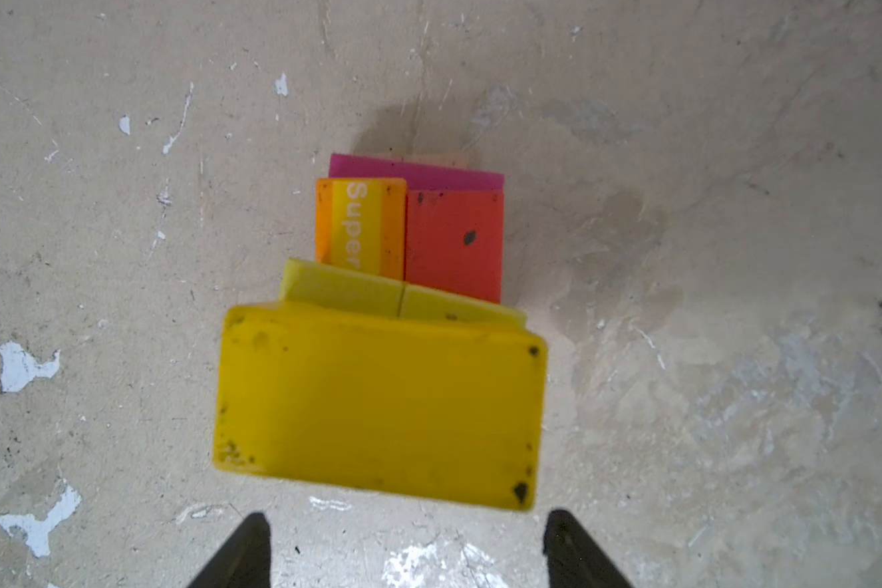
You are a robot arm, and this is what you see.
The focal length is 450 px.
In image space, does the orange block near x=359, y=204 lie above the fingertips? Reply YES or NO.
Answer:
YES
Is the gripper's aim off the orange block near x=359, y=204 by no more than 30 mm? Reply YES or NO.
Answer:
NO
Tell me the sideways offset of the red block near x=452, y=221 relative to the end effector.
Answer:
1.6 cm to the right
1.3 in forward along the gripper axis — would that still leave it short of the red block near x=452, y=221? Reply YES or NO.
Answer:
YES
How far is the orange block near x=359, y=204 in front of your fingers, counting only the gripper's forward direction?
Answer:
7.2 cm
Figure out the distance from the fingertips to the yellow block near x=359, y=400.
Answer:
3.5 cm
